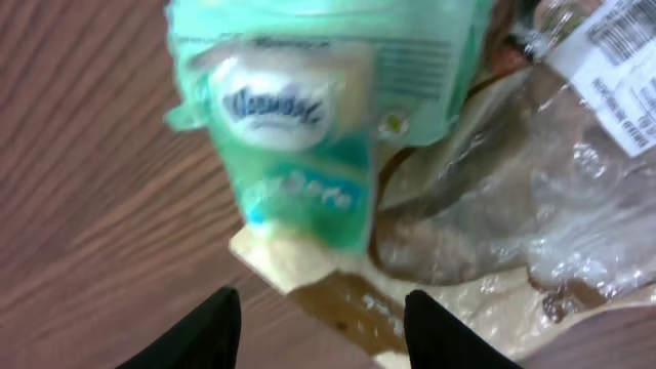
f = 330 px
Operator: After flipping this image so left swaps with right, is the label at (605, 56) on the left or right?
[A] right [B] left
Robot: [B]
Operator: Suppose the label at (605, 56) is centered in the frame; which way should the camera turn to center the packet at (424, 34) instead, left or right?
[A] right [B] left
Robot: [B]
